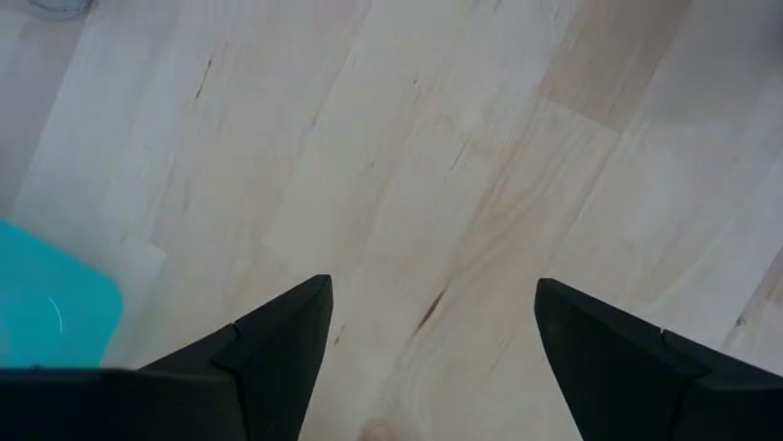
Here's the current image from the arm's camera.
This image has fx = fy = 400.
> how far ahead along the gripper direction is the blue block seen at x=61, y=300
65 mm ahead.
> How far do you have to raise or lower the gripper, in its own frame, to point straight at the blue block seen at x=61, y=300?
You'd move 42 mm down.
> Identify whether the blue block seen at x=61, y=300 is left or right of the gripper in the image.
Going by the photo, left.
